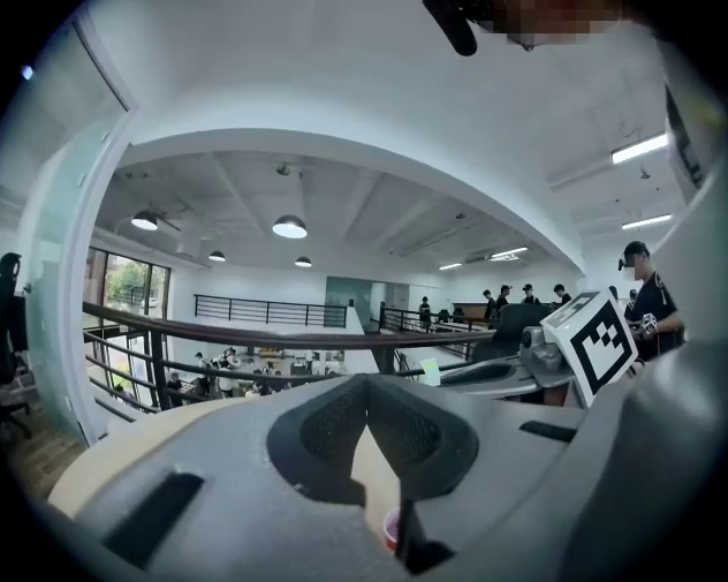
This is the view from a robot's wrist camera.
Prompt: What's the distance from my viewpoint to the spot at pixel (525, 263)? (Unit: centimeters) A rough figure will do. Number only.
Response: 477

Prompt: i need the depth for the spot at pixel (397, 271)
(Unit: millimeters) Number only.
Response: 7625

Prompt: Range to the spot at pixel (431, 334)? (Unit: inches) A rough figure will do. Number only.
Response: 44

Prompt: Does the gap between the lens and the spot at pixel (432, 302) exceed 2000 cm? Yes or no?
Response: No.

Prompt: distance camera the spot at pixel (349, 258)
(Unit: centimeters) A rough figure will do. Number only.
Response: 697

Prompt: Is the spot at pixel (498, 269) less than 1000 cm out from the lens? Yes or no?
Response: Yes.

